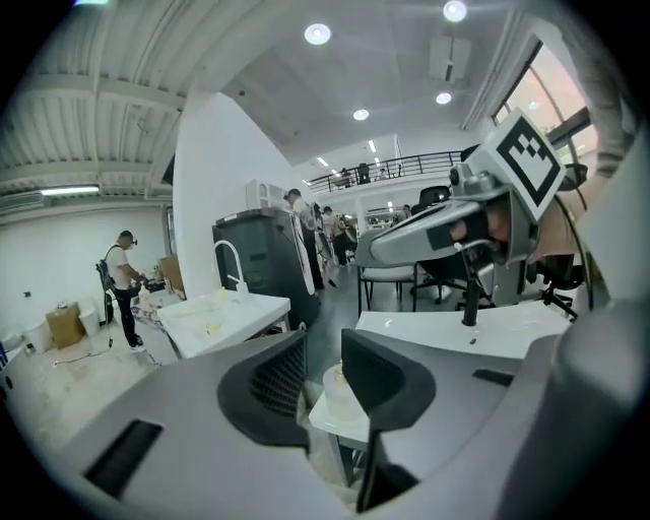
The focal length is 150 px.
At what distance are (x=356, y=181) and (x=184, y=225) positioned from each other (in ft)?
20.49

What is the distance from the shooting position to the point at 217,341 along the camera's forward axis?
387 millimetres

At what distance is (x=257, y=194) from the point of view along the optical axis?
227.0 cm

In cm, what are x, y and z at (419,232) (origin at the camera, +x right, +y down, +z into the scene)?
(7.2, -1.9, 10.5)

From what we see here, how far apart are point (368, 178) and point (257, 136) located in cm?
452.5

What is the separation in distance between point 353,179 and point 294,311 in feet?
20.46

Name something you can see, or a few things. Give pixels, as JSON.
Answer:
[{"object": "bottle", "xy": [341, 392]}]

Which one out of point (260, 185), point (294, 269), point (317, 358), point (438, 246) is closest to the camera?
point (438, 246)

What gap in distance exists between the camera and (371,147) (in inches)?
215.59

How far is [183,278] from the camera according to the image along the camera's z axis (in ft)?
2.93

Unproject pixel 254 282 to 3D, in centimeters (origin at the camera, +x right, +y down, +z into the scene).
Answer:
(-50.6, 18.3, 103.0)

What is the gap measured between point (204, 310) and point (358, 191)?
6.11 m

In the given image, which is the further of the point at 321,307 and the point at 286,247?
the point at 321,307

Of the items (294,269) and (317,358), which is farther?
(294,269)

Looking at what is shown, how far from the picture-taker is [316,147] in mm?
5798

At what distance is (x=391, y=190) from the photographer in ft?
17.33

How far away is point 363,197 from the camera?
5.78 meters

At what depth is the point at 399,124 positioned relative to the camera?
4.38 meters
